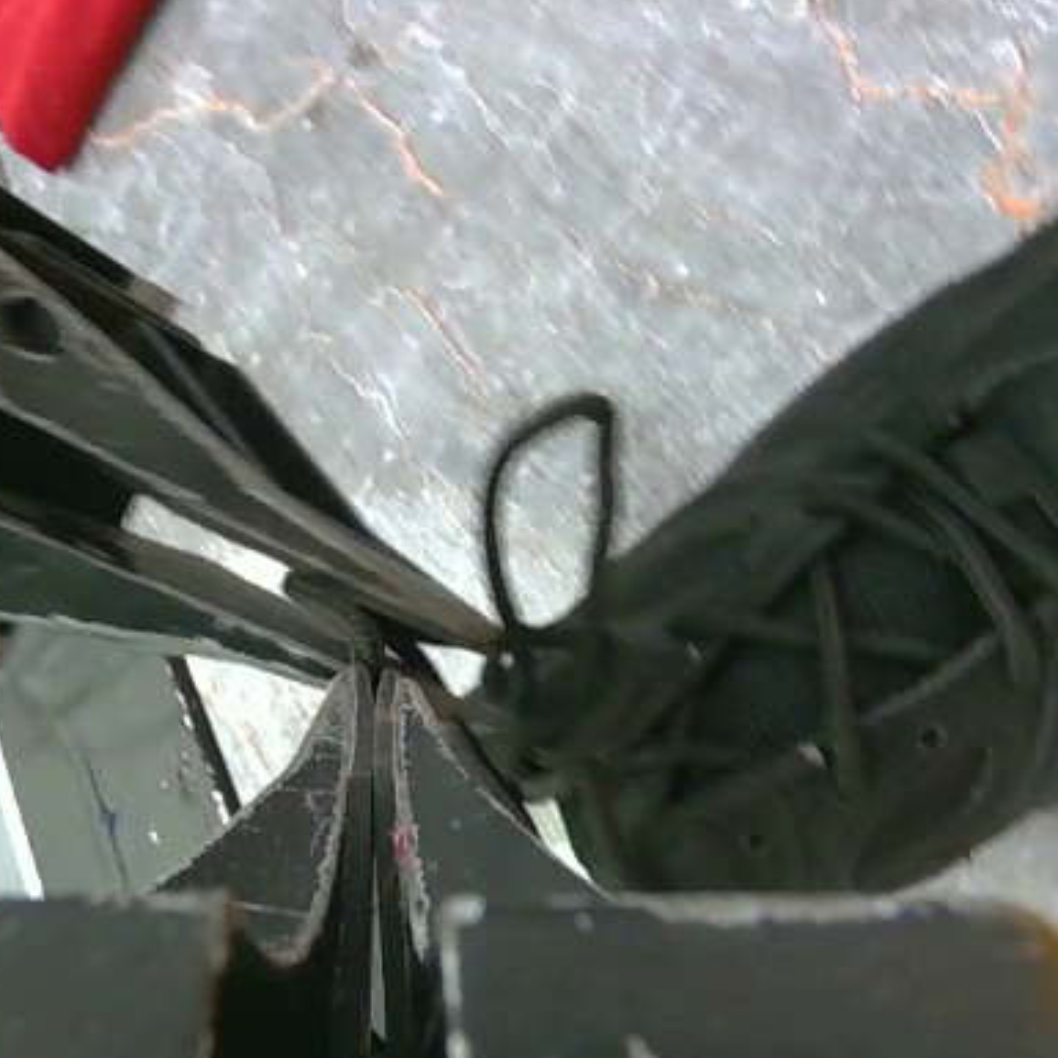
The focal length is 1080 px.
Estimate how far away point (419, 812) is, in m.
0.095
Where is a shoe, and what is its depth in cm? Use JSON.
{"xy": [968, 597], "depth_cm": 16.7}
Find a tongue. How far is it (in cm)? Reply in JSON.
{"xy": [1053, 446], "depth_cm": 17.0}
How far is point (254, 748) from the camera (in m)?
0.383
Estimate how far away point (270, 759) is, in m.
0.378
